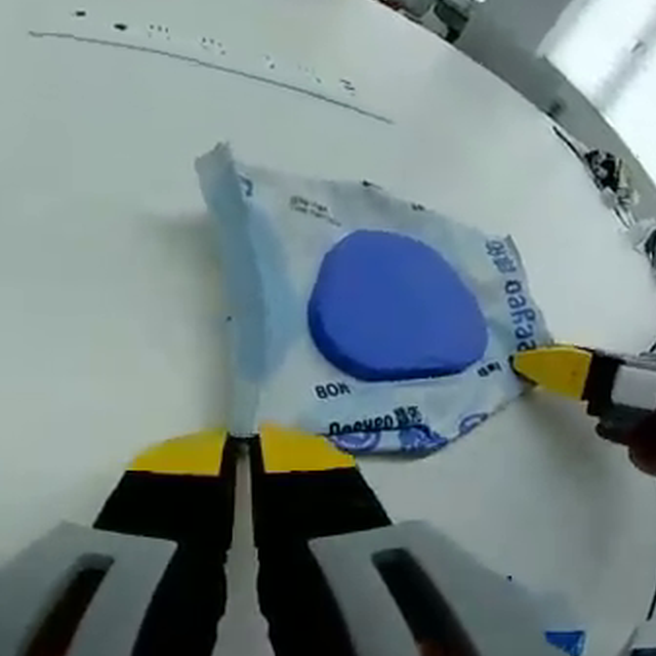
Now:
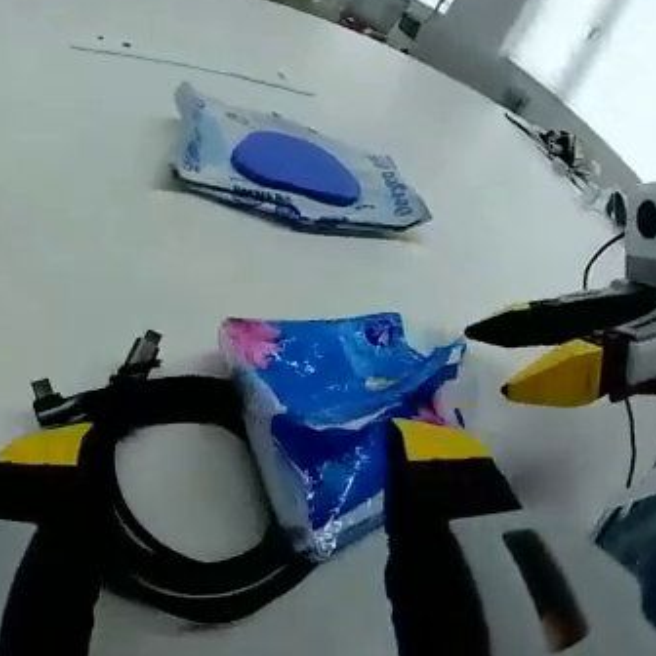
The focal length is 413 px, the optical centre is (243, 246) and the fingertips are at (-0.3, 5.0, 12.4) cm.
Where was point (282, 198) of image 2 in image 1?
[408, 411]
